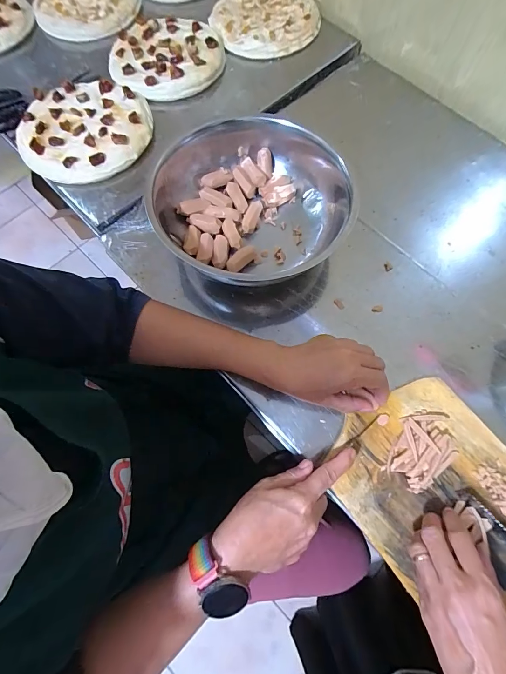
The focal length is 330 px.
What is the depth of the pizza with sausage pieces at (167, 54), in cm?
57.0
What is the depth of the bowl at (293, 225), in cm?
44.9
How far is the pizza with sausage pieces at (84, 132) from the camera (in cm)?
51.3
